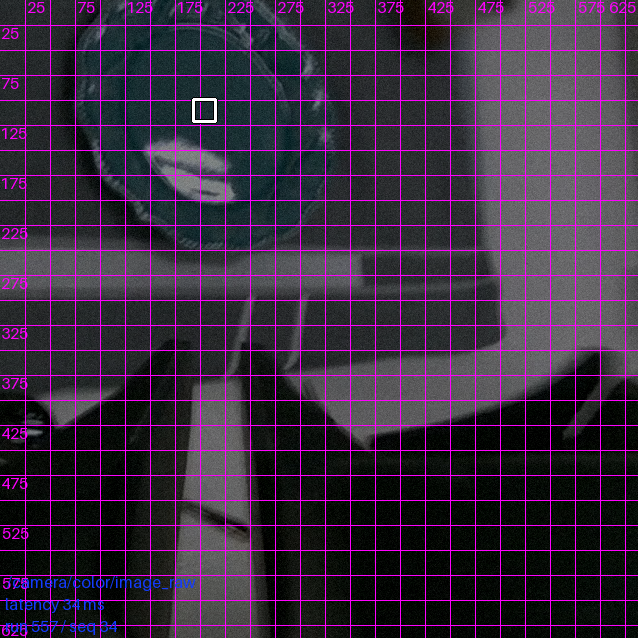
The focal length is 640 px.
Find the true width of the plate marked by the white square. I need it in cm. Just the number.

20.3

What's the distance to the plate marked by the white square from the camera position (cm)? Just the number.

45.7

